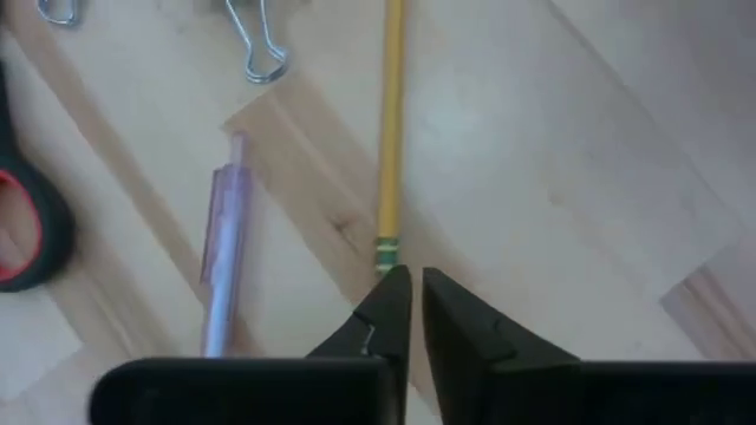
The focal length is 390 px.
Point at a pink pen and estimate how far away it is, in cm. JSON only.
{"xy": [225, 247], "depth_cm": 14.1}
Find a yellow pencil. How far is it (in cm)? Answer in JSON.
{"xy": [390, 130], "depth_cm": 14.4}
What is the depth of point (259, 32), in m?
0.149
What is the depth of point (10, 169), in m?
0.134
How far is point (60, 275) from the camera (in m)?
0.141
